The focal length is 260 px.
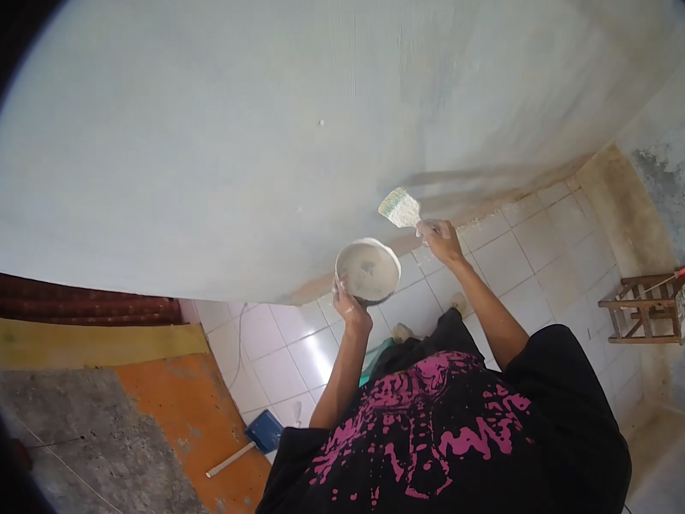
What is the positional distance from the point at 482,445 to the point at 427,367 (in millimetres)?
212

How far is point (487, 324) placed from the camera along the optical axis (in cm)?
40.1

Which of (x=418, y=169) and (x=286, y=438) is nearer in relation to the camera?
(x=286, y=438)

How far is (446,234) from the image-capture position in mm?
491

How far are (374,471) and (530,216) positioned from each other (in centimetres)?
153.6

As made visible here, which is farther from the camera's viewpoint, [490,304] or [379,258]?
[379,258]

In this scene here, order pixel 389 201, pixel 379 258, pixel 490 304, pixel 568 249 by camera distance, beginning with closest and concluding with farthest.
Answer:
pixel 490 304 → pixel 389 201 → pixel 379 258 → pixel 568 249

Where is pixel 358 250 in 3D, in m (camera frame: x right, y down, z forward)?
(0.038, -0.016, 0.633)

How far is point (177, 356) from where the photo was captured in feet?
3.98

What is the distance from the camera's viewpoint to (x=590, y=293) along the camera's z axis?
1028mm

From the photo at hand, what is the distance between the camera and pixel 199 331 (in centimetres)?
148.3

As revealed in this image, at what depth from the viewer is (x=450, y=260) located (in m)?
0.48

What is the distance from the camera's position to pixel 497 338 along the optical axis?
38.3 centimetres

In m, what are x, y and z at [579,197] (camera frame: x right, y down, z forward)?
(1.484, -0.406, 1.134)

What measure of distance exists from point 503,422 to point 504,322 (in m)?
0.23

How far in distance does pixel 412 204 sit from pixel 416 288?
900mm

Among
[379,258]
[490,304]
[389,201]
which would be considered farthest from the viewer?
[379,258]

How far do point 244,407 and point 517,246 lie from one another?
74.61 inches

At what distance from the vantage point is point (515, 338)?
1.187 ft

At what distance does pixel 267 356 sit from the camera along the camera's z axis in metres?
1.45

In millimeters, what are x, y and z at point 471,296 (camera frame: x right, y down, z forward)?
(232, 71, 433)

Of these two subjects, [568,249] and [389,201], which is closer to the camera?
[389,201]

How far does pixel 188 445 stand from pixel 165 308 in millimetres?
868
